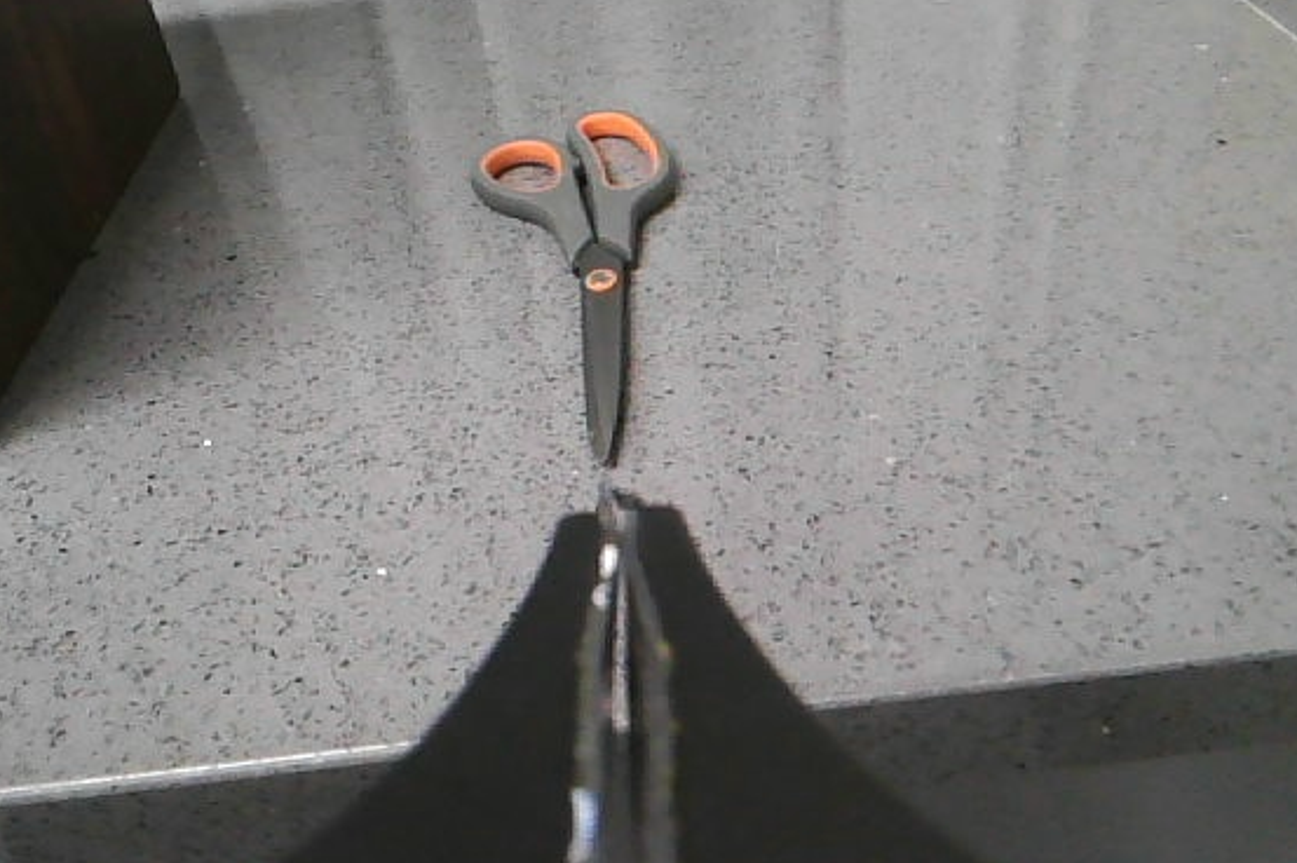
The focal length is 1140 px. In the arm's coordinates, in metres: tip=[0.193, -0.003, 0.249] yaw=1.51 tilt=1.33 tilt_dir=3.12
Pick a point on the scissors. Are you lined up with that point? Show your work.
Scissors: at (594, 212)
Where the gripper would land, going straight down: below the image
Error right in the image ≈ -0.026 m
Error up in the image ≈ 0.282 m
Image right, in the arm's axes = (cos(yaw), sin(yaw)) = (cos(1.51), sin(1.51)) = (0.061, 0.998)
Image up, in the arm's axes = (-sin(yaw), cos(yaw)) = (-0.998, 0.061)
Move = error right × image right + error up × image up = -0.026 × (0.061, 0.998) + 0.282 × (-0.998, 0.061) = (-0.283, -0.009) m
New position = tip + move = (0.193, -0.003) + (-0.283, -0.009) = (-0.090, -0.012) m
Length of the move = √((-0.283)² + (-0.009)²) = 0.283 m
Lined up (within 0.02 m)? 0.283 ≥ 0.02, so no
